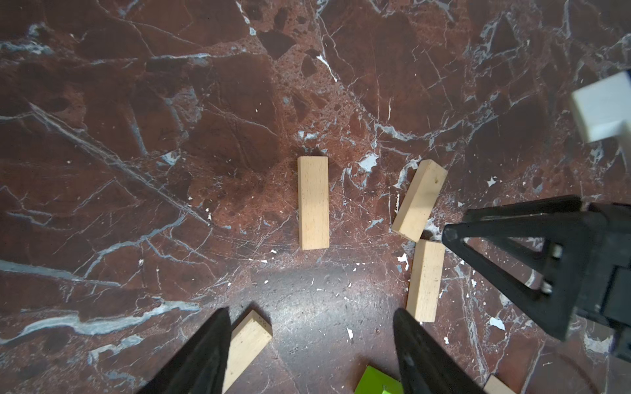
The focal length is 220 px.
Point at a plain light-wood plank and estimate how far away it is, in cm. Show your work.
Pixel: (412, 215)
Endpoints: (403, 236), (436, 163)
Span in pixels = √((436 − 403)² + (236 − 163)²) = 80 px
True span ≈ 7.6 cm
Depth = focal length × true span ÷ span in pixels = 220 × 7.6 ÷ 80 = 20.9 cm
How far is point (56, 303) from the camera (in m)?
0.161
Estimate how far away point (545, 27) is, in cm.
27.3
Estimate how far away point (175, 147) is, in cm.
17.8
